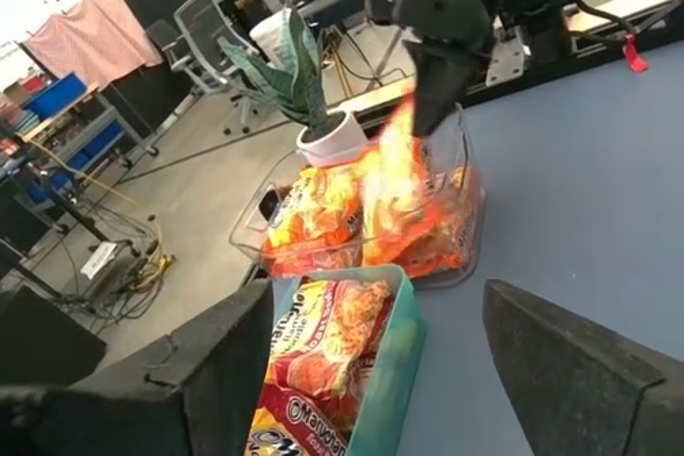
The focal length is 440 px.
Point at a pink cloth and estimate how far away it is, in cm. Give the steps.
Pixel: (89, 44)
Edge pixels: (53, 73), (135, 20)
Apparent size = sqrt((135 - 53)**2 + (73 - 20)**2) = 98 px
Real size ~ 114.2 cm
Distance from the camera = focal length * real size / apparent size = 440 * 114.2 / 98 = 512.7 cm
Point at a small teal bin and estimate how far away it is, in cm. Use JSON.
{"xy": [385, 402], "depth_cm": 31.8}
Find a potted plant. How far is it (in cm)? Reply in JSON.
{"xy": [331, 140], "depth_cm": 61.9}
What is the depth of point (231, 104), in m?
4.926
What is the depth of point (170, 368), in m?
0.063
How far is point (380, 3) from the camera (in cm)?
36.8
